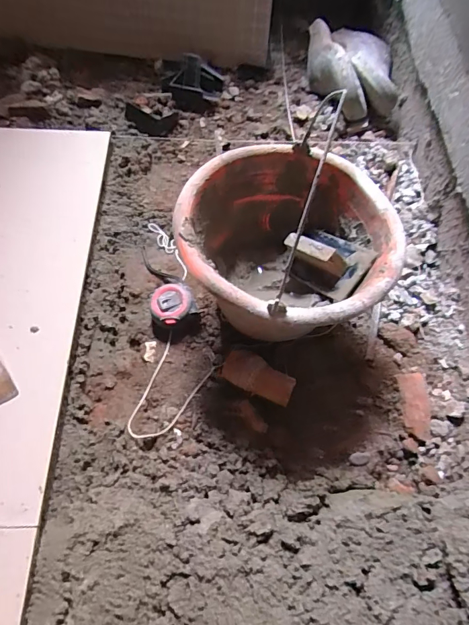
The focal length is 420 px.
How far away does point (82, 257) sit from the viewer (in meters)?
0.600

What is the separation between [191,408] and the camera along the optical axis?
530mm

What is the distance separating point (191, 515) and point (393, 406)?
281mm

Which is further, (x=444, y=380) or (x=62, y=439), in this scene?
(x=444, y=380)

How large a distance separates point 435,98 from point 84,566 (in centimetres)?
75.3

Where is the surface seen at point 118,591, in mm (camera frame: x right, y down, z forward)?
(-112, 270, 408)

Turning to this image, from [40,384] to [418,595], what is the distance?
46.3cm

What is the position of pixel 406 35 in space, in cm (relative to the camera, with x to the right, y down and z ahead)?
(29.6, -47.8, 72.7)

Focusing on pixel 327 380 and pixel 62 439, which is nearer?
pixel 62 439

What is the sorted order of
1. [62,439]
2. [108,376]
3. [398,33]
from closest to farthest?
[62,439] < [108,376] < [398,33]

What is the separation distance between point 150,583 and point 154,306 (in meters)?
0.314

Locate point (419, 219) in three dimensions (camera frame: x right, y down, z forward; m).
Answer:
(0.296, -0.149, 0.673)

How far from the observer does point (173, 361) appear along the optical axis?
562 mm

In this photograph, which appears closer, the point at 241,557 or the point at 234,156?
the point at 241,557

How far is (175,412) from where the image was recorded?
0.527 metres

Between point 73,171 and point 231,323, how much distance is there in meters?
0.342

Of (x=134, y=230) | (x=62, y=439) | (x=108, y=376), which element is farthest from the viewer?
(x=134, y=230)

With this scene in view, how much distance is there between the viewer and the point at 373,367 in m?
0.561

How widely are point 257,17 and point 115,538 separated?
0.910m

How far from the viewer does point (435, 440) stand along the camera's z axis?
0.523m

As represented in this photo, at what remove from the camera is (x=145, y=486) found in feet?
1.542

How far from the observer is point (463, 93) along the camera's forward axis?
551mm

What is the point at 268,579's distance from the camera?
417 mm
